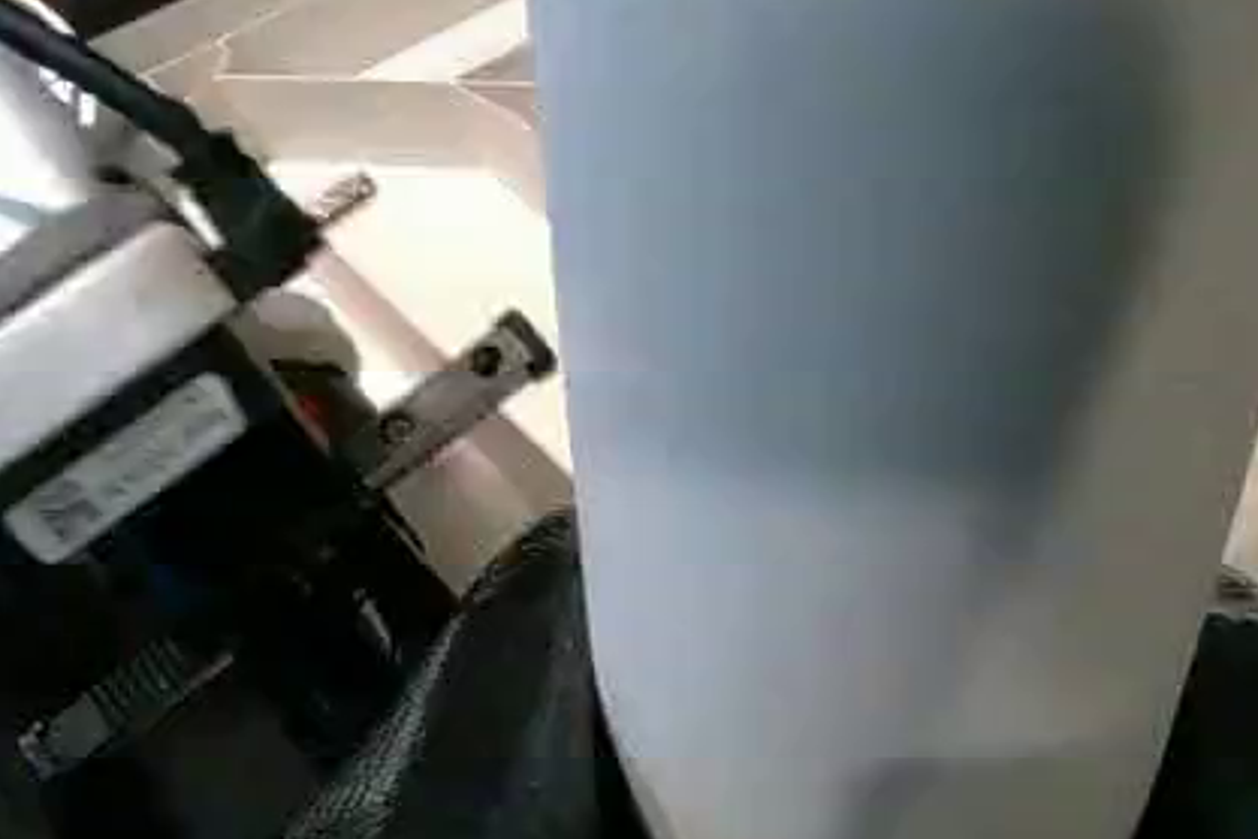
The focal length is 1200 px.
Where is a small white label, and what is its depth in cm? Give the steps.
Location: (113, 472)
Opposite edges: (21, 545), (233, 395)
Apparent size = sqrt((233 - 21)^2 + (545 - 395)^2) = 260 px
Actual size: about 3.5 cm
Depth = focal length * actual size / apparent size = 1200 * 3.5 / 260 = 16.2 cm
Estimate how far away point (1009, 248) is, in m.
0.051
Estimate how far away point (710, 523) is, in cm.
6.0
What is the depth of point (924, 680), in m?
0.061
